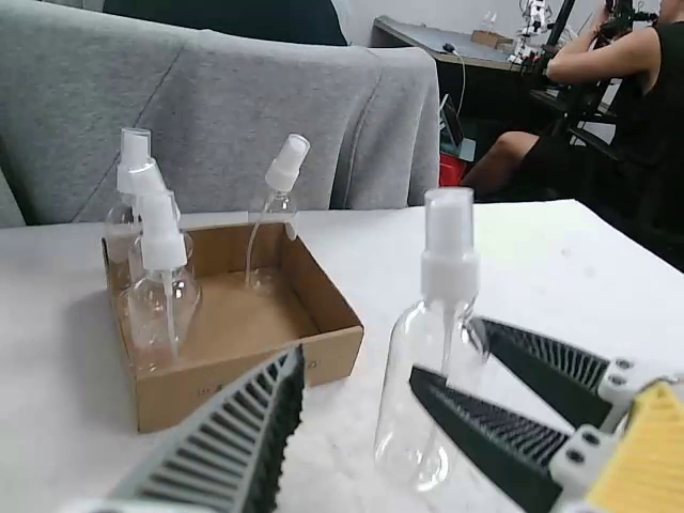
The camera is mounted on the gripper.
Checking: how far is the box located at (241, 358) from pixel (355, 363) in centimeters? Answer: 11.8
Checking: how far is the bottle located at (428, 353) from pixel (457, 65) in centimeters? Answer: 238.7
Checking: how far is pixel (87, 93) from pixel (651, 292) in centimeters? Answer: 62.8
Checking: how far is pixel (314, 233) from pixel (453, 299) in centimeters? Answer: 37.4
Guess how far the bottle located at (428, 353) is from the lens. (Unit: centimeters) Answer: 19.3
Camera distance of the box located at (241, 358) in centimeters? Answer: 30.5
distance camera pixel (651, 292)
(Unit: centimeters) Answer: 57.1
